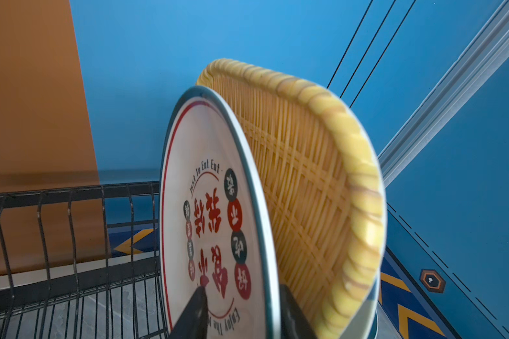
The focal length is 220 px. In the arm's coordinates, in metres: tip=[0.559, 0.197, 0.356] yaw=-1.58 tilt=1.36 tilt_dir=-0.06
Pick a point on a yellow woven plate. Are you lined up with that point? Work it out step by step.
Yellow woven plate: pixel (308, 185)
Spot straight below the gripper: (243, 297)
Offset right in the image ≈ 0.022 m
Offset up in the image ≈ 0.036 m
Image right, in the arm's axes = (cos(yaw), sin(yaw)) = (cos(-1.58), sin(-1.58)) = (-0.009, -1.000)
Image up, in the arm's axes = (-sin(yaw), cos(yaw)) = (1.000, -0.009)
Move = offset right × image right + offset up × image up = 0.022 × (-0.009, -1.000) + 0.036 × (1.000, -0.009) = (0.036, -0.022) m
Target = tip + move = (0.559, 0.197) + (0.036, -0.022) = (0.595, 0.175) m
Length of the move = √(0.036² + (-0.022)²) = 0.042 m
Lined up (within 0.02 m)? 0.042 ≥ 0.02, so no
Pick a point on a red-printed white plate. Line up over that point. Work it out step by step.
Red-printed white plate: pixel (207, 191)
Spot straight below the gripper: (243, 297)
Offset right in the image ≈ -0.024 m
Offset up in the image ≈ 0.069 m
Image right, in the arm's axes = (cos(yaw), sin(yaw)) = (cos(-1.58), sin(-1.58)) = (-0.009, -1.000)
Image up, in the arm's axes = (-sin(yaw), cos(yaw)) = (1.000, -0.009)
Move = offset right × image right + offset up × image up = -0.024 × (-0.009, -1.000) + 0.069 × (1.000, -0.009) = (0.069, 0.023) m
Target = tip + move = (0.559, 0.197) + (0.069, 0.023) = (0.628, 0.220) m
Length of the move = √(0.069² + 0.023²) = 0.073 m
Lined up to begin with (within 0.02 m)? 0.073 ≥ 0.02, so no
